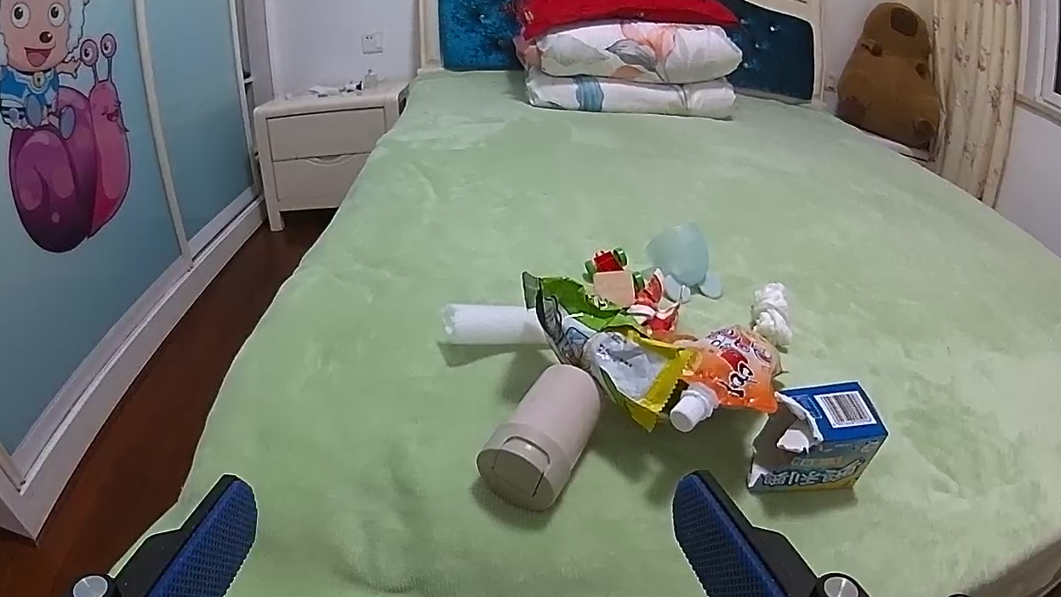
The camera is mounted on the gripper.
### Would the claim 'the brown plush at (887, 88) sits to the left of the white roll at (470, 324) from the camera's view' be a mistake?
Yes.

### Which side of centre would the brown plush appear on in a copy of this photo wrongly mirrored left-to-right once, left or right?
Left.

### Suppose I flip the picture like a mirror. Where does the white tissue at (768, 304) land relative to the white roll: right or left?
Left.

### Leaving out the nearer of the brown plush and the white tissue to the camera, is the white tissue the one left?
No.

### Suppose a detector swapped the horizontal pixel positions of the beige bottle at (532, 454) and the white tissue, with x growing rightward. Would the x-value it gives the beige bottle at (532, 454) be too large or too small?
Too large.

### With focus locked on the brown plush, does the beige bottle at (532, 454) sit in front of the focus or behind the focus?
In front of the focus.

